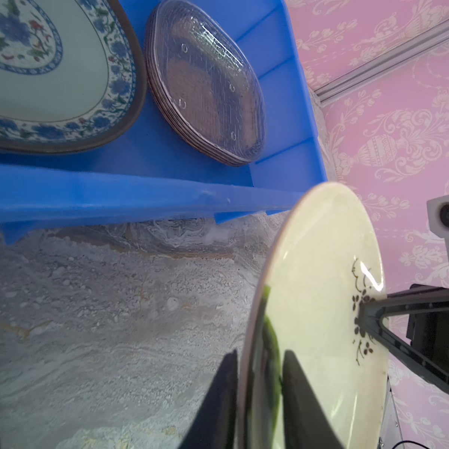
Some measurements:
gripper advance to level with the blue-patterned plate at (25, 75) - 9.6 cm
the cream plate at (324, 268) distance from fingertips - 6.0 cm
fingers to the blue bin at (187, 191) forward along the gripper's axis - 4.5 cm
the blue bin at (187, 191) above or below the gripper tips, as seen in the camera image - above
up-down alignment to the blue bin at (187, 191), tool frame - up 4.8 cm
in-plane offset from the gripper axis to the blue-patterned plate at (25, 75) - left 13.0 cm, up 9.2 cm
